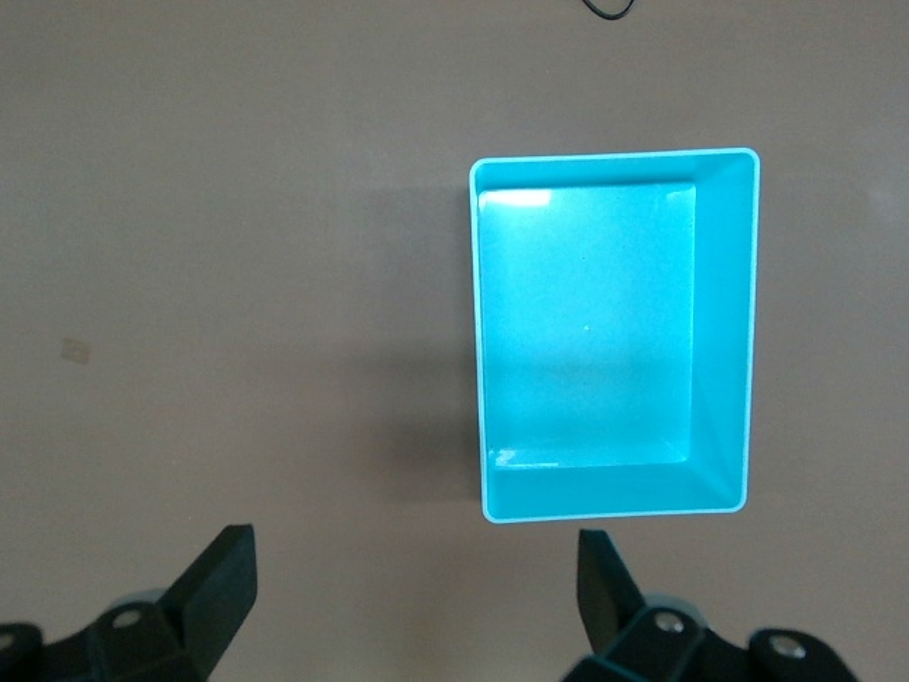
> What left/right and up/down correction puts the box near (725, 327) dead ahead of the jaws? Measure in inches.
right by 10.3, up by 1.3
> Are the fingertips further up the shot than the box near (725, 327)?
no
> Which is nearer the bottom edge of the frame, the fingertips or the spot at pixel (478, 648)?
the spot at pixel (478, 648)
